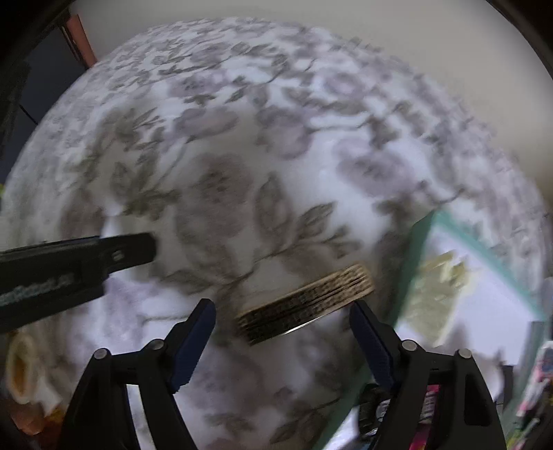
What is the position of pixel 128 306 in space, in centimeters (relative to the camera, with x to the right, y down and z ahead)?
(-11.3, 4.6, 12.4)

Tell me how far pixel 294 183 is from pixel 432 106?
0.24 meters

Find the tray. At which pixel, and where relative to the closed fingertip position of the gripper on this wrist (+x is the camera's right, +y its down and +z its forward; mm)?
(423, 242), offset (87, -37, -20)

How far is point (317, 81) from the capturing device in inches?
6.92

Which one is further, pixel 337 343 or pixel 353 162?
pixel 353 162

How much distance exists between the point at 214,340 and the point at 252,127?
16.6 cm

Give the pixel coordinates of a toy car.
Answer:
(380, 408)

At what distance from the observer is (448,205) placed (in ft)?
0.48

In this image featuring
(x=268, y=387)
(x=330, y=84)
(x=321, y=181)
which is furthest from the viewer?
(x=330, y=84)

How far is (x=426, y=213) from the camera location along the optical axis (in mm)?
145

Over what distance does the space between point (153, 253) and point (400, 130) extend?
23.6 cm

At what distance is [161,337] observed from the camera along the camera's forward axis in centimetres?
12.1

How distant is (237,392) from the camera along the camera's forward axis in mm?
114

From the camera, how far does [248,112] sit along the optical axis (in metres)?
0.17

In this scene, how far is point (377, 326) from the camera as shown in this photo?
81 millimetres

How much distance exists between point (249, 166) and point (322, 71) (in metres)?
0.16

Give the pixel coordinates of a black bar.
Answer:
(104,253)

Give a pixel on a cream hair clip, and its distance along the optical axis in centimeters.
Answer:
[439, 277], 9.6 centimeters

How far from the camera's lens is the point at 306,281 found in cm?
13.2

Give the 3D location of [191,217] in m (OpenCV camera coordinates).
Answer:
(-0.063, -0.019, 0.141)

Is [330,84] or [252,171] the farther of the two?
[330,84]
